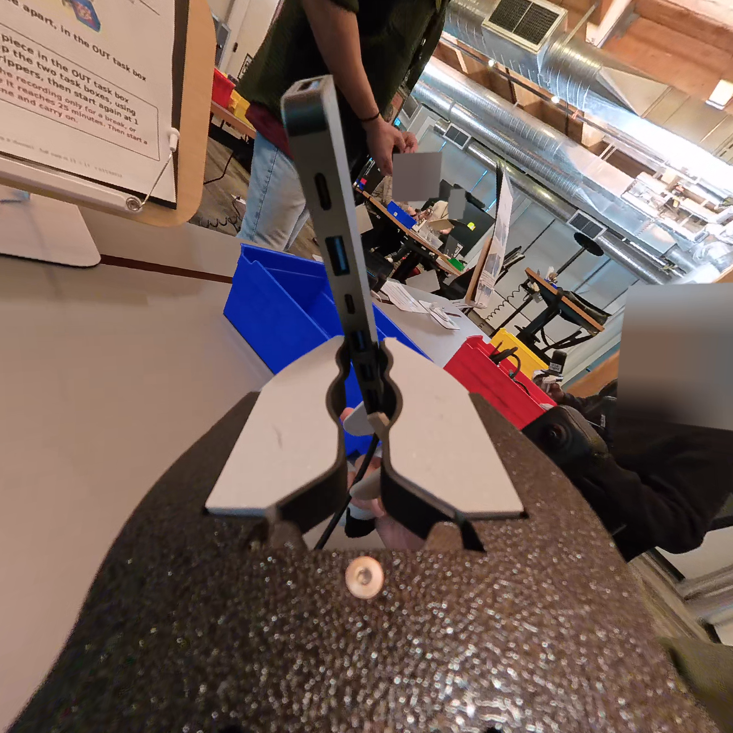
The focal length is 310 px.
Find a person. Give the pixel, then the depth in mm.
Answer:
[278,190], 838 mm

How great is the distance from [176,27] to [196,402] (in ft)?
1.168

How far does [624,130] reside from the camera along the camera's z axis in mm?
2818

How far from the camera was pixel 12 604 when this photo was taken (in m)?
0.154

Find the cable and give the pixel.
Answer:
(348, 496)

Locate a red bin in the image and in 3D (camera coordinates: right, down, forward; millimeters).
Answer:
[488, 381], at (289, 36, 728)

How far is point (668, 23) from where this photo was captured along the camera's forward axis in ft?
9.060

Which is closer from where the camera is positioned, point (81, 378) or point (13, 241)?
point (81, 378)

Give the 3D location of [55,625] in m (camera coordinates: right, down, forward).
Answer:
(-0.159, 0.133, 0.157)

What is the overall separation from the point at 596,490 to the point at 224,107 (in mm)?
2053

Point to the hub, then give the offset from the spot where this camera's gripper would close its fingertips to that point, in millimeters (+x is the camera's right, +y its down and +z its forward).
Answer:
(330, 198), offset (-9, -33, -64)

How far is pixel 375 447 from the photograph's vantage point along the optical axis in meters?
0.188

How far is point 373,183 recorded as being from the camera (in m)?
3.496

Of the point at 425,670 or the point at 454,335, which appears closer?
the point at 425,670

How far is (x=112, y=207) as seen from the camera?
11.17 inches

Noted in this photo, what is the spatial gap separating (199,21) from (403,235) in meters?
3.550

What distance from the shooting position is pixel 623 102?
102.78 inches

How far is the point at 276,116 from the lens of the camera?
759 millimetres

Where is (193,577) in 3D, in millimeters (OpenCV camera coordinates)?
(-29, 36, 52)

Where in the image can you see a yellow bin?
(511,348)

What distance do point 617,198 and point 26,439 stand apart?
244.05 inches

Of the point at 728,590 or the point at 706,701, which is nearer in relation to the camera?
the point at 706,701

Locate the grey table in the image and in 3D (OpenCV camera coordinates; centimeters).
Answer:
(99, 377), at (-22.8, 0.9, 26.2)
